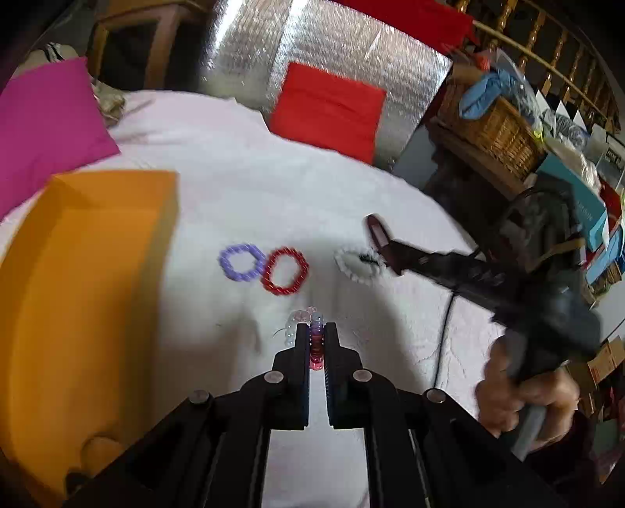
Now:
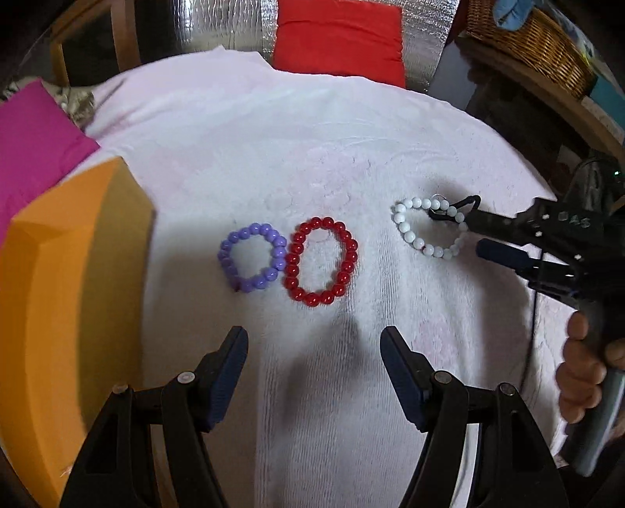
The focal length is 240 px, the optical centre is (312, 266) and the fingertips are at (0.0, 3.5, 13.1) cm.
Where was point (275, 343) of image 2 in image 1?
[252, 313]
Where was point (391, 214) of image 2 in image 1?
[333, 253]
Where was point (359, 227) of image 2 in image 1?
[312, 257]
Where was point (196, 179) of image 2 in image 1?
[206, 206]
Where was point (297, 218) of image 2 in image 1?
[273, 245]
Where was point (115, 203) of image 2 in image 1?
[169, 206]
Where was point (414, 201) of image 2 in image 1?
[350, 248]
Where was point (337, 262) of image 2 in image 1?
[295, 274]
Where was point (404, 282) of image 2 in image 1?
[336, 292]
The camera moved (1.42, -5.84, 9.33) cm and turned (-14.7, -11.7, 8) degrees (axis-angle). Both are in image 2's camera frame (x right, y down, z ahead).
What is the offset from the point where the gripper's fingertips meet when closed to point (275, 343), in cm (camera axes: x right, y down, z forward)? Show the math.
In image 1: (252, 313)
Lens distortion: small
Without the rotation = (252, 313) rotated by (14.7, 11.7, -8) degrees = (305, 255)
Shift in y = 255 - 343 = -88 px
Pixels from centre = 255 - 266 = -11 px
Depth = (focal length * move down - pixels from centre * move ahead) / shift = (240 * (-5.84) - (-11) * 9.33) / (-88) = (-1401.6 - (-102.63)) / (-88) = -1298.97 / (-88) = 14.8 cm
Right of the camera: about -2.3 cm
Down from the camera: about 4.9 cm
From the fingertips = (right, down, depth) - fingertips = (-2.3, 4.9, 14.8) - (0.0, 3.5, 13.1) = (-2.3, 1.4, 1.7) cm
Between the fingers? no
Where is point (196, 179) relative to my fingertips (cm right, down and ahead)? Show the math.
In image 1: (206, 206)
Lens distortion: noticeable, but triangulation still works here
Without the rotation = (206, 206) rotated by (14.7, 11.7, -8) degrees = (242, 155)
Shift in x = 242 - 196 = 46 px
Pixels from centre = 242 - 312 = -70 px
Depth = (focal length * move right - pixels from centre * move ahead) / shift = (240 * 1.42 - (-70) * 9.33) / 46 = (340.8 - (-653.1)) / 46 = 993.9 / 46 = 21.6 cm
Right of the camera: about -11.9 cm
Down from the camera: about -9.0 cm
From the fingertips = (right, down, depth) - fingertips = (-11.9, -9.0, 21.6) - (0.0, 3.5, 13.1) = (-11.9, -12.5, 8.5) cm
Between the fingers? no
